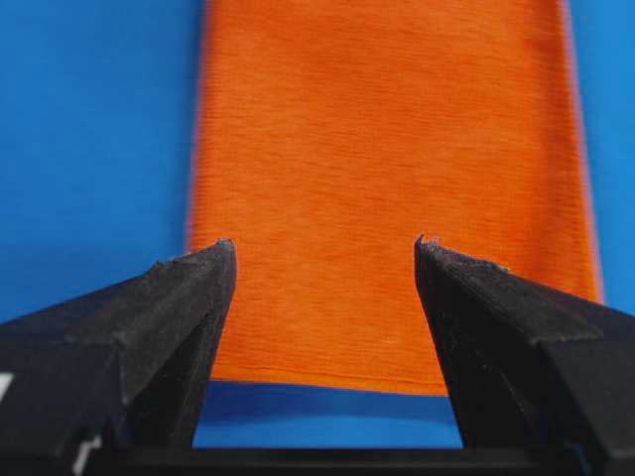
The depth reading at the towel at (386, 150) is 251 mm.
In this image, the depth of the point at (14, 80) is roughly 255 mm.
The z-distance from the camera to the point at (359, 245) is 240 mm.
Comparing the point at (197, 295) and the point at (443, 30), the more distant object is the point at (443, 30).
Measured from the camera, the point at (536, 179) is 252 mm away.
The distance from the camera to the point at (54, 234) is 238 mm.
